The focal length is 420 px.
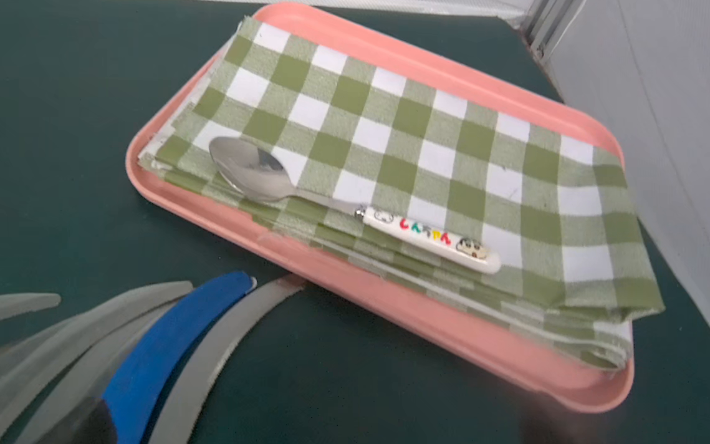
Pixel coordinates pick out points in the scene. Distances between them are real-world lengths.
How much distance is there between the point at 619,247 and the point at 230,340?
0.764 feet

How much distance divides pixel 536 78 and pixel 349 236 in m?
0.296

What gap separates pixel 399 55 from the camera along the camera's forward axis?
355mm

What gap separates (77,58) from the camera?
11.87 inches

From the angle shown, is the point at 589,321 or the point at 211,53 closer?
the point at 589,321

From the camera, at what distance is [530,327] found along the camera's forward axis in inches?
10.15

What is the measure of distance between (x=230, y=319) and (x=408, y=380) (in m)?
0.099

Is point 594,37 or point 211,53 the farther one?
point 594,37

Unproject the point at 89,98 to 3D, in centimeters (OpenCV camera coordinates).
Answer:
(-19.6, -8.5, 28.0)

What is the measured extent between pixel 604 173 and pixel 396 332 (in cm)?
19.9

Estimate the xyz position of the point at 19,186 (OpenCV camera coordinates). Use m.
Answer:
(-0.205, -0.020, 0.230)

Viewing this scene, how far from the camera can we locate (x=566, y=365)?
259mm

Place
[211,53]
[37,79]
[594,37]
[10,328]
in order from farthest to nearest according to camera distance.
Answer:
[594,37]
[211,53]
[37,79]
[10,328]

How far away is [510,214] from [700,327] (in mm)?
135

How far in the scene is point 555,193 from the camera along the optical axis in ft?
1.046

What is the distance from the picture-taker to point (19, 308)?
19.7 centimetres

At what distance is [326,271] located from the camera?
247 mm

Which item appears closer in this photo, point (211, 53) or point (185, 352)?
point (185, 352)

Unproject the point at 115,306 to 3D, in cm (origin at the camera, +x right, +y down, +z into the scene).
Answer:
(-12.7, 4.2, 21.0)

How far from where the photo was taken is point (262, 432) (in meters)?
0.202

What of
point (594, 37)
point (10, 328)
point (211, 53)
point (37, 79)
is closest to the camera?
point (10, 328)

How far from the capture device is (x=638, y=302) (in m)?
0.250

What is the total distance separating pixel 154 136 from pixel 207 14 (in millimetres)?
181
